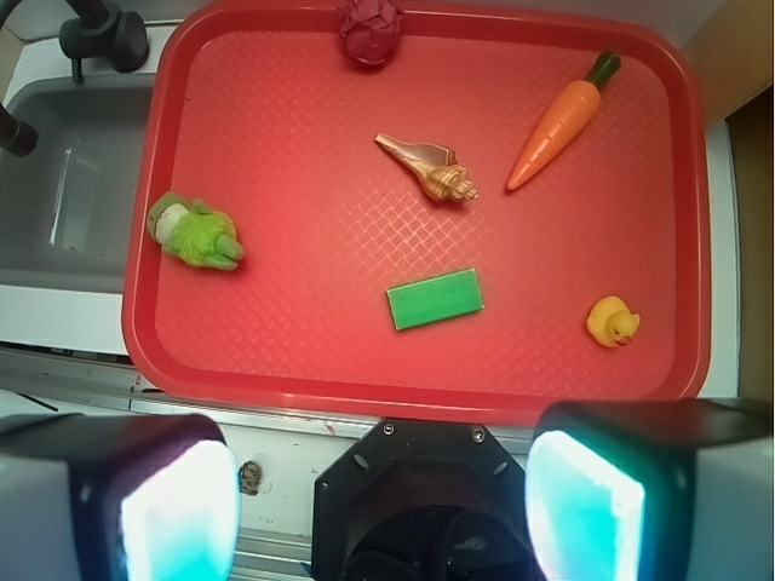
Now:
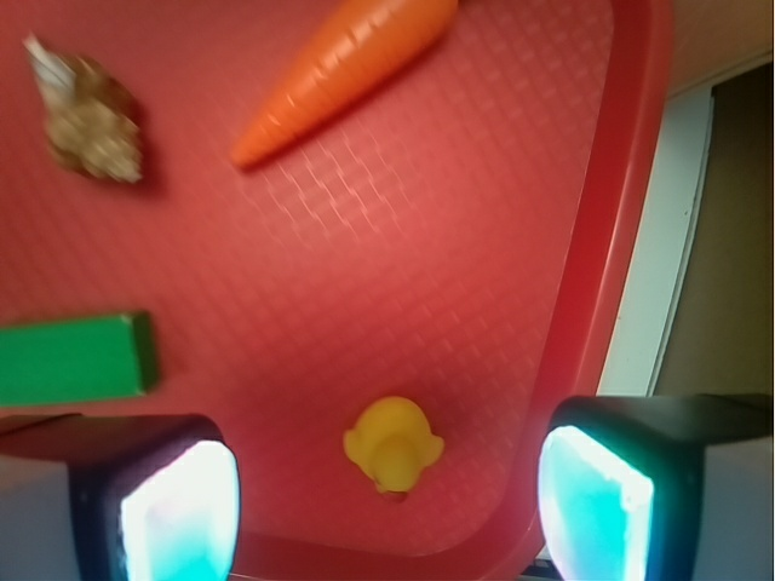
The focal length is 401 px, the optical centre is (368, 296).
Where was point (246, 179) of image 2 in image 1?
[510, 197]
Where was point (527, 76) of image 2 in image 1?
[632, 130]
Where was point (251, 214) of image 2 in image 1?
[515, 214]
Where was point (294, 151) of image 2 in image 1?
[532, 181]
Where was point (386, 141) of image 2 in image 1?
[574, 170]
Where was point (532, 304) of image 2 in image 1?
[663, 241]
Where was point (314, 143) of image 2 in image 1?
[541, 176]
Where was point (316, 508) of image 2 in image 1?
[572, 373]
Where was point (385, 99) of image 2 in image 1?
[570, 151]
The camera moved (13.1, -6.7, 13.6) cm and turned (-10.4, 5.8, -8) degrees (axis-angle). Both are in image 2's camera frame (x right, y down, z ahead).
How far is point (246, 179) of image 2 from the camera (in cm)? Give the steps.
Match in image 1: (510, 197)
Lens distortion: small
With the camera's turn undone = (510, 197) rotated by (10.4, -5.8, 8) degrees = (490, 139)
Shift in x = 490 - 246 = 244 px
Pixels from centre = 490 - 368 = 122 px
Depth = (focal length * move right - pixels from centre * move ahead) / shift = (401 * 13.1 - 122 * 13.6) / 244 = (5253.1 - 1659.2) / 244 = 3593.9 / 244 = 14.7 cm
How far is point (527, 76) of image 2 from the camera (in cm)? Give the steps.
Match in image 1: (632, 130)
Lens distortion: too large to triangulate
Depth ~ 14.9 cm
